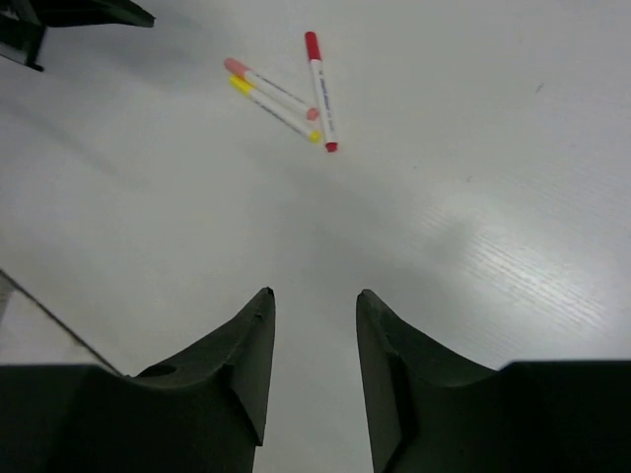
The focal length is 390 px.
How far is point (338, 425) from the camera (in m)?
0.383
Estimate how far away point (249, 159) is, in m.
0.413
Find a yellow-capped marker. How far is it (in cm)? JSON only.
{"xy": [240, 84], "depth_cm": 40.9}
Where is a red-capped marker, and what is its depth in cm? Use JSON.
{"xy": [314, 54], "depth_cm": 38.5}
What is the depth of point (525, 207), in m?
0.331
